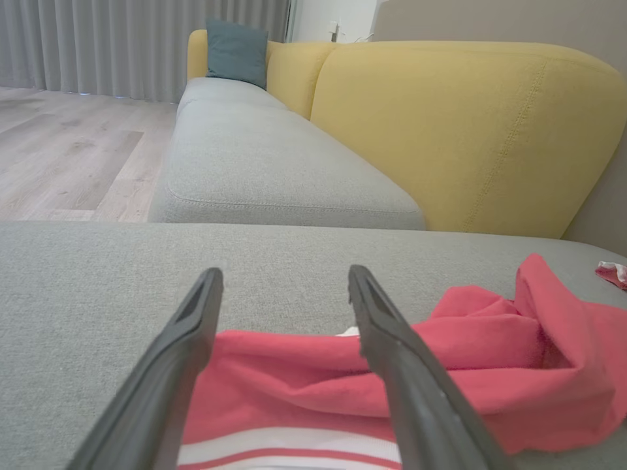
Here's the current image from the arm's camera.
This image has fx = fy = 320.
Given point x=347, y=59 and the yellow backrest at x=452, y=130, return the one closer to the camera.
yellow backrest at x=452, y=130

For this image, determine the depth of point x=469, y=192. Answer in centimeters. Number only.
67.4

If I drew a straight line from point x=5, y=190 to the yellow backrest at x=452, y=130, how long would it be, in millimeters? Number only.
1477

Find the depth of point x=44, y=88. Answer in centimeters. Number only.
281.7

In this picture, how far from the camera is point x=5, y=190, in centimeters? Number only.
105.7

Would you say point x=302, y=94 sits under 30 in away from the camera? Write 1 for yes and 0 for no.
0

